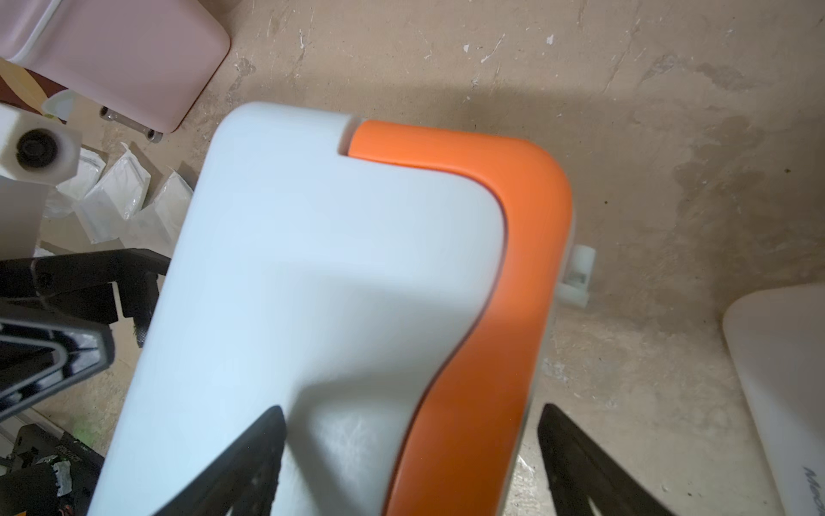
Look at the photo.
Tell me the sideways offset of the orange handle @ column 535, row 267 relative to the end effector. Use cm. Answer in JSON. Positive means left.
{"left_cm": -3.5}
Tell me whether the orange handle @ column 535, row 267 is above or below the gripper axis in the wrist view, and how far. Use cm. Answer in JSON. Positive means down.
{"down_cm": -4.9}
